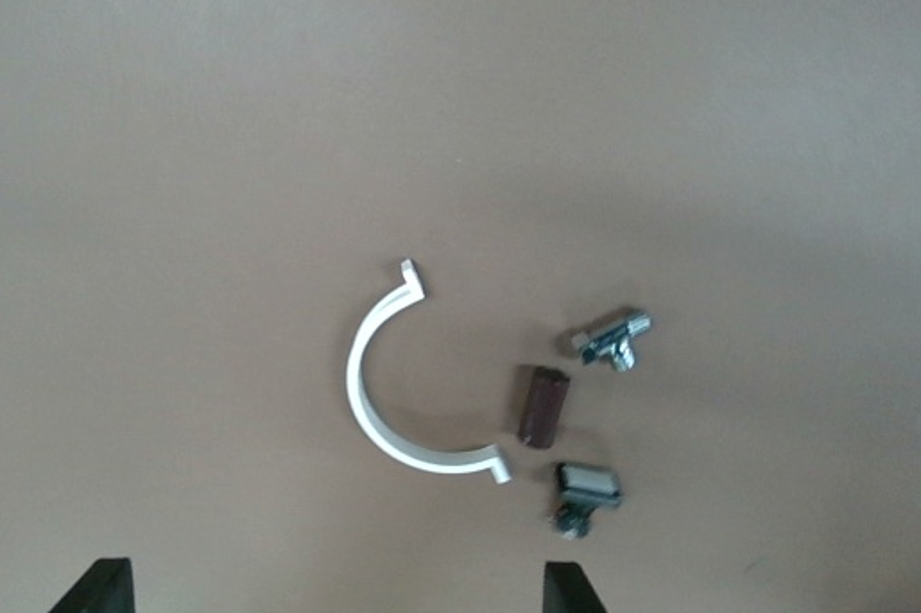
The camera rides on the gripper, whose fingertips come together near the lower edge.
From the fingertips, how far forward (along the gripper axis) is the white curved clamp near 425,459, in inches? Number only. 16.0
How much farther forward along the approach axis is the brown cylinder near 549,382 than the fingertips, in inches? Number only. 14.8
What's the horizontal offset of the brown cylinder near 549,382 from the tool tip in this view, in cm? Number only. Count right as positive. +13.9
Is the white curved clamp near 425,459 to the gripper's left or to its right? right
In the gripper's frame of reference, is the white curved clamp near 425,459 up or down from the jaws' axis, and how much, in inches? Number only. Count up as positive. -2.9
